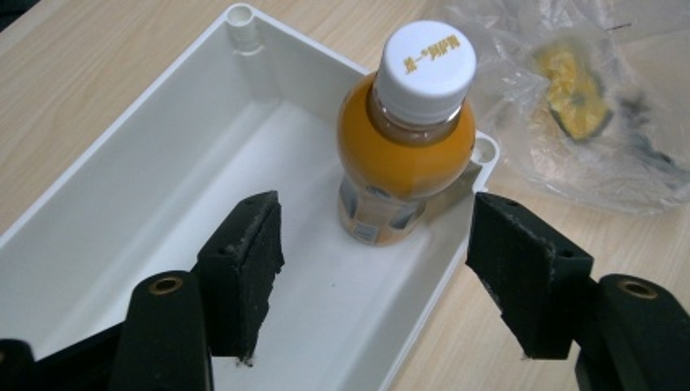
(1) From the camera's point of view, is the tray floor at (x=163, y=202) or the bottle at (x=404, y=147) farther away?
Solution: tray floor
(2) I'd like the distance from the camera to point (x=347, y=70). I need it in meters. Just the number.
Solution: 0.217
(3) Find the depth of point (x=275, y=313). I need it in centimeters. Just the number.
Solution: 24.4
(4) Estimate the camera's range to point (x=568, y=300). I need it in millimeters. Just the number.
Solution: 70
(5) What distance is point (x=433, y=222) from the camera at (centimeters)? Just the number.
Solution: 25.1
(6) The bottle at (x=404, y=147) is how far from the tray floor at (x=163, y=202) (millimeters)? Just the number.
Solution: 206
